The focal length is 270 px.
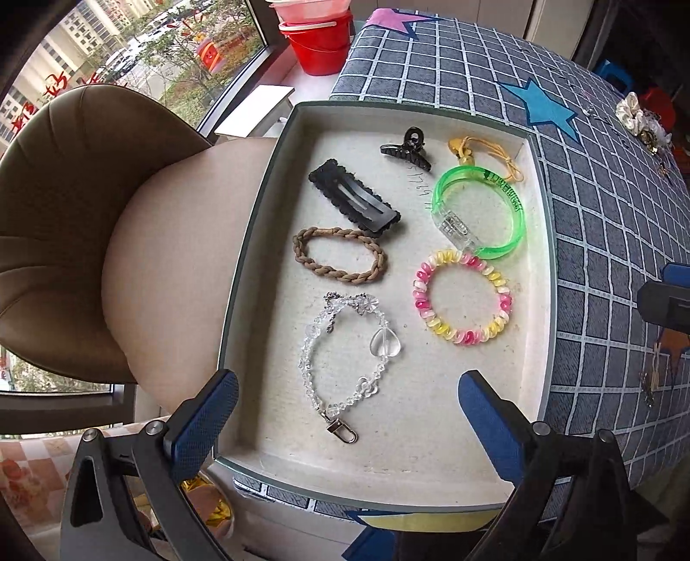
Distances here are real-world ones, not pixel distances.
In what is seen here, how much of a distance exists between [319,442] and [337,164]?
214 mm

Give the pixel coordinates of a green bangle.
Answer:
(482, 212)

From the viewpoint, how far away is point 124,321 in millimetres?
357

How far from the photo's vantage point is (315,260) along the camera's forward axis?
191 mm

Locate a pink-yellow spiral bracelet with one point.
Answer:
(464, 297)

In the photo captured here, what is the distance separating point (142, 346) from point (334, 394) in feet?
1.224

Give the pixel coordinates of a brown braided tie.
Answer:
(340, 255)

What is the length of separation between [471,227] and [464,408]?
0.139 meters

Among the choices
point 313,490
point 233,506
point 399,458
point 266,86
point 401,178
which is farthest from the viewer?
point 266,86

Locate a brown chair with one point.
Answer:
(77, 225)

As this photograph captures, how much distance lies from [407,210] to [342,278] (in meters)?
0.072

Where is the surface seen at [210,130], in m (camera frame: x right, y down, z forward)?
(-0.510, -0.607, 0.751)

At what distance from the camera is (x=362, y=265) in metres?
0.186

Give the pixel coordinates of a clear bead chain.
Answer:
(345, 345)

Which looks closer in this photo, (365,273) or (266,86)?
(365,273)

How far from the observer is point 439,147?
7.85 inches

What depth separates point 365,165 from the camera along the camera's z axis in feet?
0.664

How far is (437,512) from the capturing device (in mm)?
119

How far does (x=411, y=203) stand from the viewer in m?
0.191

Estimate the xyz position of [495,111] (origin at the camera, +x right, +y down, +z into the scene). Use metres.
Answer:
(0.164, -0.204, 0.210)

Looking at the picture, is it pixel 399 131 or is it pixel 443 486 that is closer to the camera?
pixel 443 486

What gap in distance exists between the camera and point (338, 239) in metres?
0.192

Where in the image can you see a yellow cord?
(463, 152)
